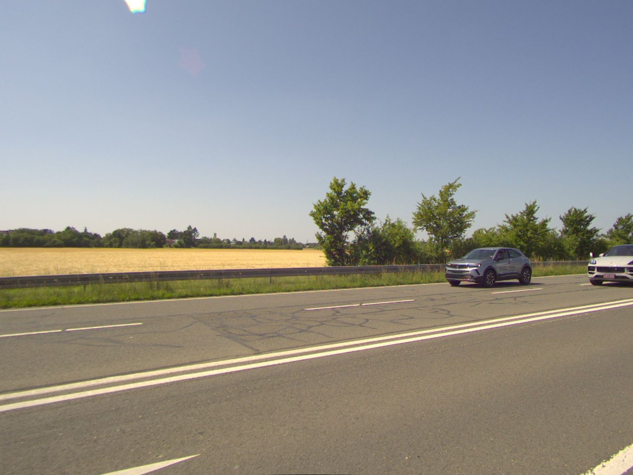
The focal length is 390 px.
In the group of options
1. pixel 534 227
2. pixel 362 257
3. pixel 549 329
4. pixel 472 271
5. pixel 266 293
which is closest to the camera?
pixel 549 329

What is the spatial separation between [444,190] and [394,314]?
22.1 m

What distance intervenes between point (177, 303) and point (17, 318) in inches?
129

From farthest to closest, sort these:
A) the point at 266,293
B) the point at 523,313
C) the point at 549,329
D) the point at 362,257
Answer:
the point at 362,257 > the point at 266,293 > the point at 523,313 > the point at 549,329

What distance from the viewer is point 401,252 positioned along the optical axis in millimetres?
22142

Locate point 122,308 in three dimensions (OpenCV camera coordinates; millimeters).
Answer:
(-4521, 1591, 9043)

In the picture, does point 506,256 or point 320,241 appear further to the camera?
point 320,241

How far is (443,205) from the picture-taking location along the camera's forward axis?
27239 millimetres

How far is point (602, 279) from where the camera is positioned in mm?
16639

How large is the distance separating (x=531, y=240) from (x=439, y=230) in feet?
35.8

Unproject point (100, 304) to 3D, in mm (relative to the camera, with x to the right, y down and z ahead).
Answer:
(-5453, 1627, 9803)

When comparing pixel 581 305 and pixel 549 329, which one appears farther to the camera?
pixel 581 305

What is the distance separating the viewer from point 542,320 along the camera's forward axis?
7312mm

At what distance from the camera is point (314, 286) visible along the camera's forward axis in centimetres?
1427

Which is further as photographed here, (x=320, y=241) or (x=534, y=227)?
(x=534, y=227)

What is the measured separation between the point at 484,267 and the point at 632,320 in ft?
25.3

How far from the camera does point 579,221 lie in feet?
127

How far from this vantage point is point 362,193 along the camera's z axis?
886 inches

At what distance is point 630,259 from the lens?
1544 cm

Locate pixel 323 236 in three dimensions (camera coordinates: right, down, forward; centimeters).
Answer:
(40, -5, 2266)

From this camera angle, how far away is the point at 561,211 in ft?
131

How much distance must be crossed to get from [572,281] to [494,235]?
1528 cm

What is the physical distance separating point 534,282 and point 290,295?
1007 cm
